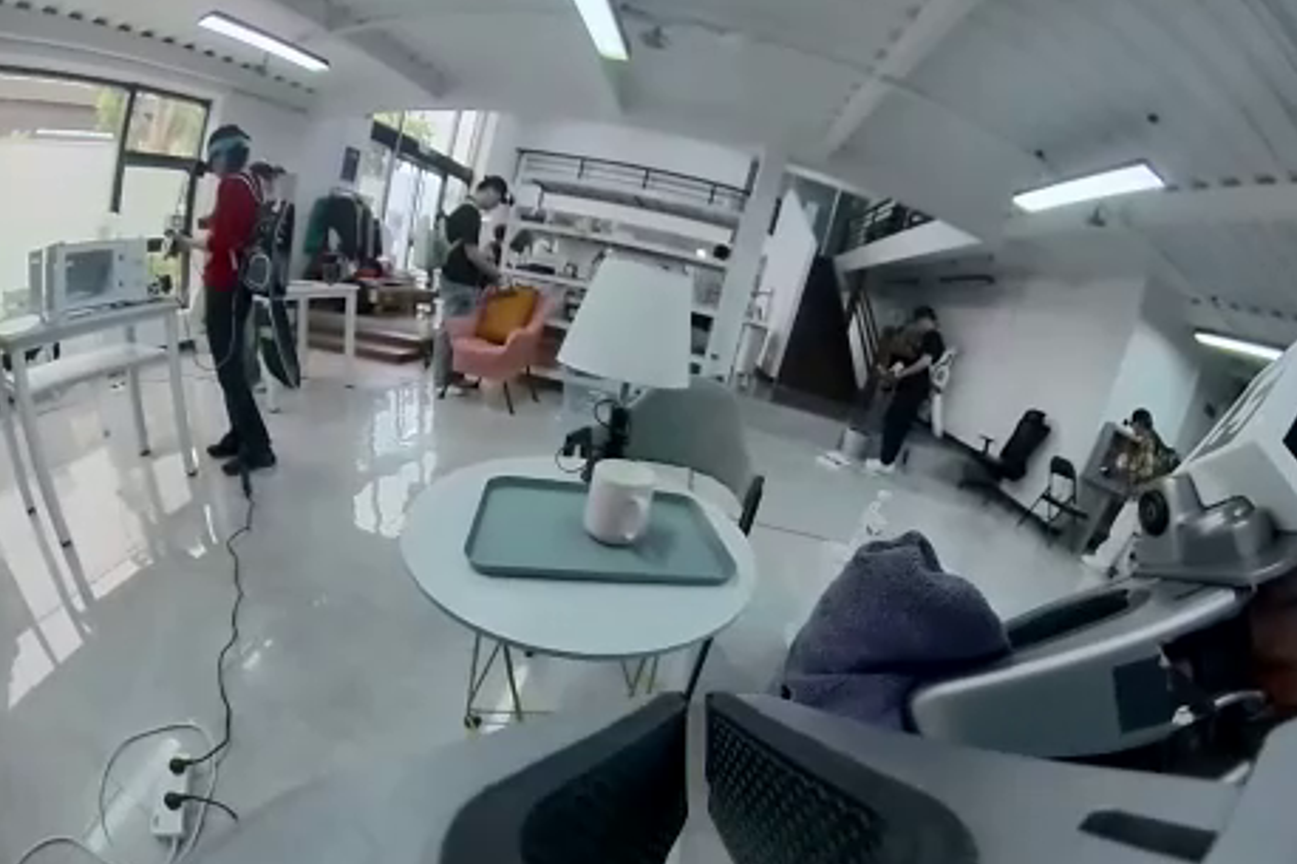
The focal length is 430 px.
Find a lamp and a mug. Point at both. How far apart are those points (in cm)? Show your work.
Lamp: pixel (624, 324), depth ≈ 57.2 cm
Mug: pixel (618, 499), depth ≈ 51.7 cm
Difference across the image ≈ 24.3 cm
Depth difference = 57.2 - 51.7 = 5.5 cm
Distance = sqrt(difference across the image^2 + depth difference^2) = sqrt(24.3^2 + 5.5^2) = 24.9 cm
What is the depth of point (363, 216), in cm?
371.5
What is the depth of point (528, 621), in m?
0.394
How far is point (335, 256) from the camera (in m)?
3.462
